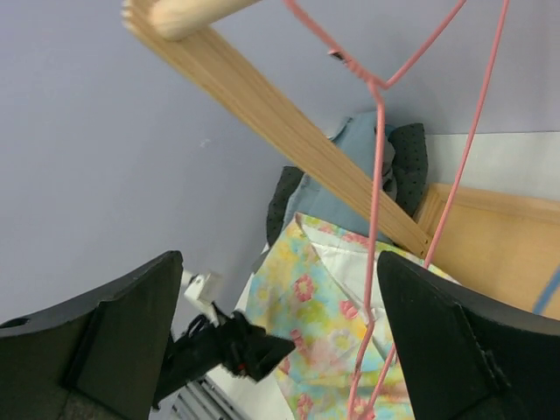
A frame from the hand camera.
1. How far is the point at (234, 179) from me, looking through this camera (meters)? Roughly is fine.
0.88 m
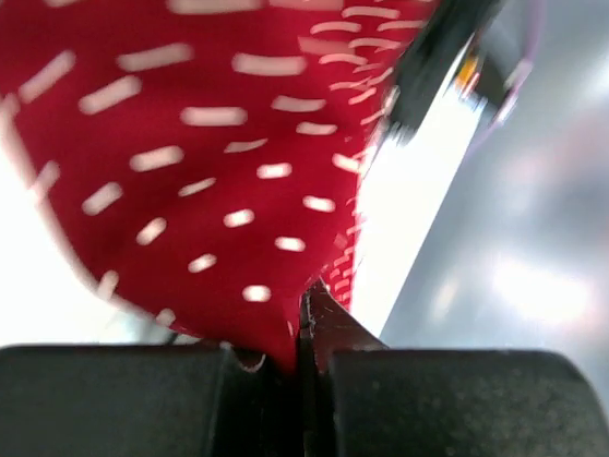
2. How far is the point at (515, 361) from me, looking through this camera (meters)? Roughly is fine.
0.03 m
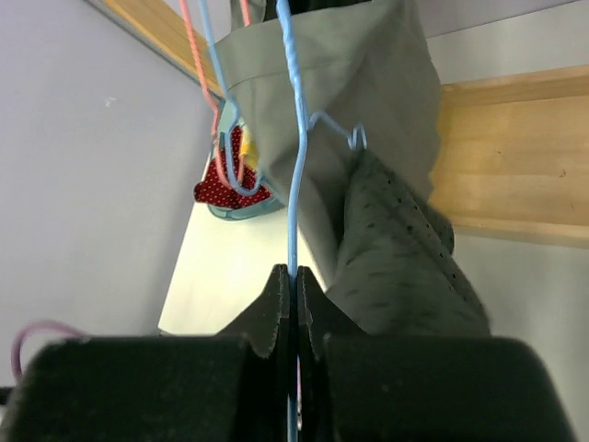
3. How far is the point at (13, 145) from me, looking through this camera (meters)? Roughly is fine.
0.70 m
